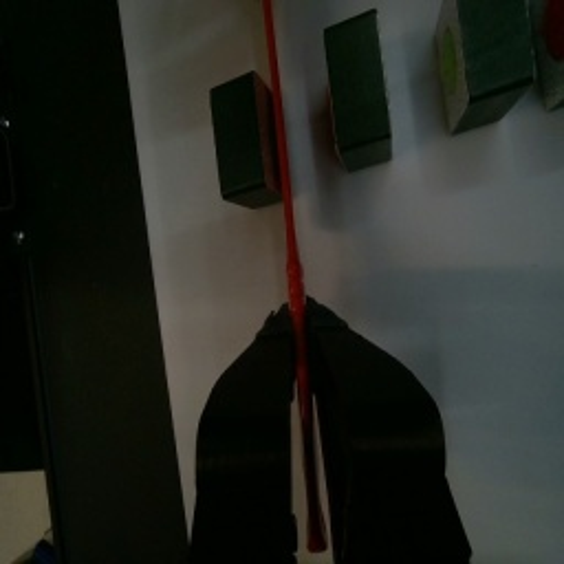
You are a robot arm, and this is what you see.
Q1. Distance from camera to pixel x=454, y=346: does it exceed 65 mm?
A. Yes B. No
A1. A.

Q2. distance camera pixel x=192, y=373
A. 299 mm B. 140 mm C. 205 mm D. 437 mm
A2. C.

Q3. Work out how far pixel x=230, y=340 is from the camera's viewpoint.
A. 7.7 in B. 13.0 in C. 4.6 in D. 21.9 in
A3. A.

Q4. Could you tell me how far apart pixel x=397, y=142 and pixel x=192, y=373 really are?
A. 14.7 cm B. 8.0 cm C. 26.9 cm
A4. A.

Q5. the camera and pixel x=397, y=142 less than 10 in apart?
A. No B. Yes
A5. B.

